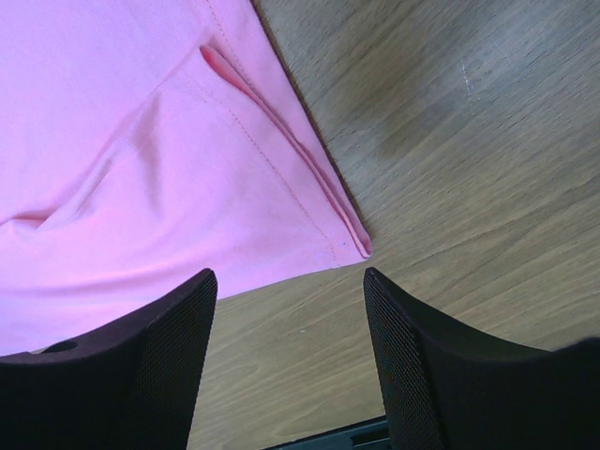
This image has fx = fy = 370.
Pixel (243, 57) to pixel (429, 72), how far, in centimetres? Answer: About 8.1 centimetres.
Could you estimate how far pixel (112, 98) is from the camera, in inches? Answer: About 7.4 inches.
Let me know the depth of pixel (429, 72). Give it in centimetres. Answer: About 15.4 centimetres.
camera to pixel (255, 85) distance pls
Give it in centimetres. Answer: About 16.9 centimetres.
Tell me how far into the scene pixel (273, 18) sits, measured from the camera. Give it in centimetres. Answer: About 15.3 centimetres.
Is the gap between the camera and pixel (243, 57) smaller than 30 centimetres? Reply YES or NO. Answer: YES.
